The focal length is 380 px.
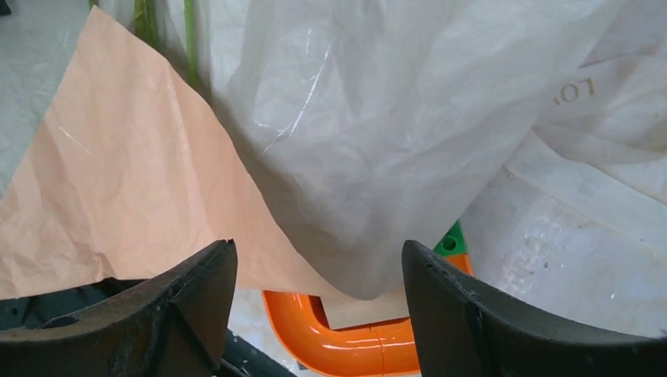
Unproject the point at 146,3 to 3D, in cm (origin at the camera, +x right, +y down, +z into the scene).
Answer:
(-12.9, -12.9, 26.2)

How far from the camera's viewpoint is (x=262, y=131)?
0.732 ft

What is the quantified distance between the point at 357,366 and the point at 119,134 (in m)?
0.221

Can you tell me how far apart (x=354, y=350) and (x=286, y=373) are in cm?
7.5

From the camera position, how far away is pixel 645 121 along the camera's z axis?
0.653 ft

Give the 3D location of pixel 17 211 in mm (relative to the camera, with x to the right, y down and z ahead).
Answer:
(-235, 17, 276)

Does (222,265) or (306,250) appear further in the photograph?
(306,250)

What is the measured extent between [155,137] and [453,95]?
18.9cm

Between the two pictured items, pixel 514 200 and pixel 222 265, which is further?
pixel 514 200

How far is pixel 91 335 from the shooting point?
0.191ft

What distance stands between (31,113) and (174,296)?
325 mm

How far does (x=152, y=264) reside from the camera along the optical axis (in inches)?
11.24

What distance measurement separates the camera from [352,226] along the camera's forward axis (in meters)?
0.212

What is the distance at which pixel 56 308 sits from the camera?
326mm

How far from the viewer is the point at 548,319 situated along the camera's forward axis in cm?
7.6

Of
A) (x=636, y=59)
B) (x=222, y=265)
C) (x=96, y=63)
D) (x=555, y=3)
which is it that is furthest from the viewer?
(x=96, y=63)

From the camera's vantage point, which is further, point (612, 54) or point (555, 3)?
point (612, 54)

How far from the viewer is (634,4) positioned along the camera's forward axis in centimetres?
19.5

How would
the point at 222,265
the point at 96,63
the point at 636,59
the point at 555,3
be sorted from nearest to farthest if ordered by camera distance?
the point at 222,265, the point at 555,3, the point at 636,59, the point at 96,63

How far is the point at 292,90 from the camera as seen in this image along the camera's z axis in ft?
0.709

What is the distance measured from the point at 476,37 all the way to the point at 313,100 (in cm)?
8.8

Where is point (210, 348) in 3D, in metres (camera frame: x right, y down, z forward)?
(-0.037, 0.048, 0.114)

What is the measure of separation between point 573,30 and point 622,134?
0.235ft
